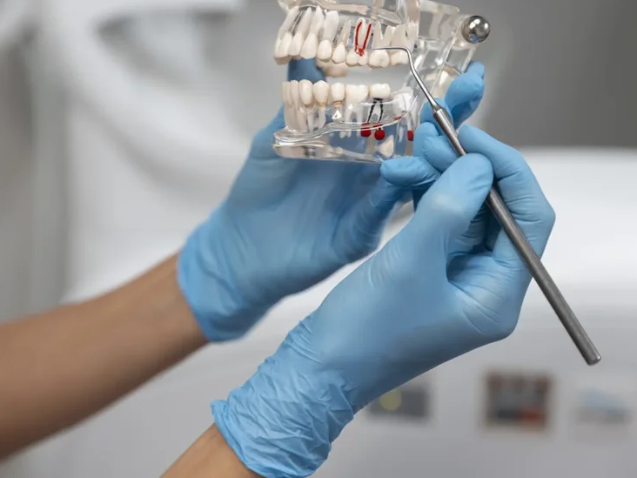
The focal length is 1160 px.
Q: Compare the depth of the glove cuff near [214, 286] and the metal dental instrument near [501, 211]. Which is farther?
A: The glove cuff
Q: Roughly how long would you say the upper teeth row near [340, 38] is? A rough figure will do. Don't use digits.
A: Six centimetres
Q: Please tell me how long the metal dental instrument near [501, 211] is. A rough figure will do. Don't use digits.
A: Fifteen centimetres
